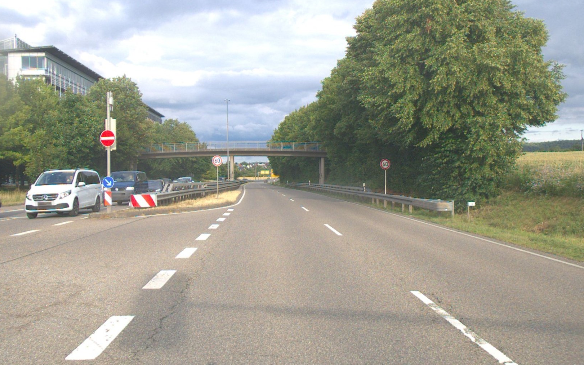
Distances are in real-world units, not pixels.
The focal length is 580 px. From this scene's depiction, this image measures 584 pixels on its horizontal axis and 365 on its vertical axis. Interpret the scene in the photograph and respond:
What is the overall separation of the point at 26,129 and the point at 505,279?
5842 centimetres

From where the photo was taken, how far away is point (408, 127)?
28893 millimetres

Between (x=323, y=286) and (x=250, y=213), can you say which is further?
(x=250, y=213)

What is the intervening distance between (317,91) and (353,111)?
24930 mm

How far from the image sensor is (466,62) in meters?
25.8

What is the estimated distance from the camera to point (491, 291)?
26.5ft

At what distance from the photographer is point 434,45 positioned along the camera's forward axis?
2695 centimetres

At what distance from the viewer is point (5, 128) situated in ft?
183

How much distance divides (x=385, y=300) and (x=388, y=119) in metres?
23.2

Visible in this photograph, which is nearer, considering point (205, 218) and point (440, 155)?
point (205, 218)

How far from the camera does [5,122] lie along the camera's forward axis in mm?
55691

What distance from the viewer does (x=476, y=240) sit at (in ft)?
48.6

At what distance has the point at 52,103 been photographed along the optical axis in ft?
210

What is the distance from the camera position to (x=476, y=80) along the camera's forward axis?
25.5 m

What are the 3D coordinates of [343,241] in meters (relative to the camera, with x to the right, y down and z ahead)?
(1.21, 1.34, 13.87)

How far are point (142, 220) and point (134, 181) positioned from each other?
47.5ft

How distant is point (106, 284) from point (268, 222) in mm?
11627

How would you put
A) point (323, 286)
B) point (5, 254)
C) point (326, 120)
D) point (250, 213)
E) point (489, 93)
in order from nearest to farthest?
point (323, 286) < point (5, 254) < point (250, 213) < point (489, 93) < point (326, 120)

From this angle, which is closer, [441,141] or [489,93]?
[489,93]

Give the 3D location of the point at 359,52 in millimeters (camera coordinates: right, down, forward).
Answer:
(4099, -7526, 35269)

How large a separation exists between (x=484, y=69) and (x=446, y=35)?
8.81ft

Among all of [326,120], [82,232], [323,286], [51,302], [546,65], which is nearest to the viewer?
[51,302]

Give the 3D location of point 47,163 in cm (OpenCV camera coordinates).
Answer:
(-2339, -178, 5515)
